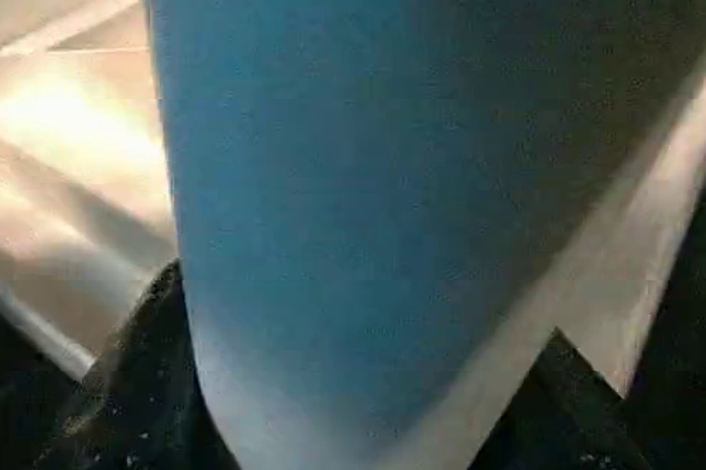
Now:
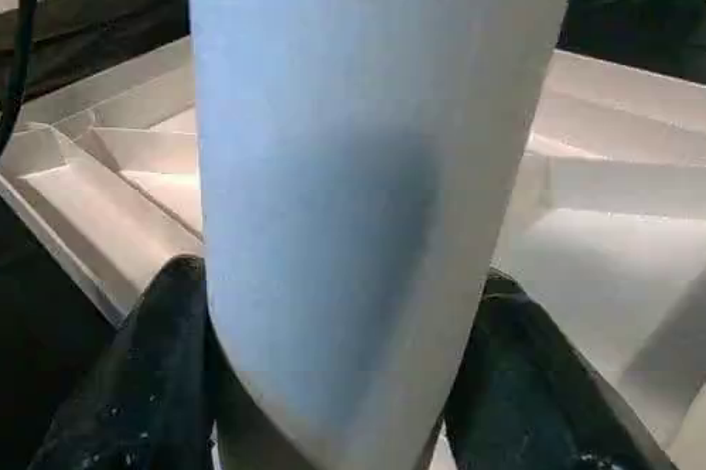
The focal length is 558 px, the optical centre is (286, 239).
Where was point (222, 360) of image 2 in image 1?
on the gripper
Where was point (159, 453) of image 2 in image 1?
on the gripper
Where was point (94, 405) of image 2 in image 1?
on the gripper
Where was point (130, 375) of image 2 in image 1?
on the gripper
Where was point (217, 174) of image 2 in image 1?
moved
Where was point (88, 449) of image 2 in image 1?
on the gripper
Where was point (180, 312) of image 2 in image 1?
on the gripper
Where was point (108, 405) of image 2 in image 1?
on the gripper
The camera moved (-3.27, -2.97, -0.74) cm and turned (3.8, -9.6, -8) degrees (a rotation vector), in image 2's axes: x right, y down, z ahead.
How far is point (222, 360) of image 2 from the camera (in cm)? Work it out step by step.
Same point in image 1: it moves with the camera, so can't triangulate
Depth ≈ 8.1 cm
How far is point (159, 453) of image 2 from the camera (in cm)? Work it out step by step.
Same point in image 1: it moves with the camera, so can't triangulate
Depth ≈ 6.3 cm
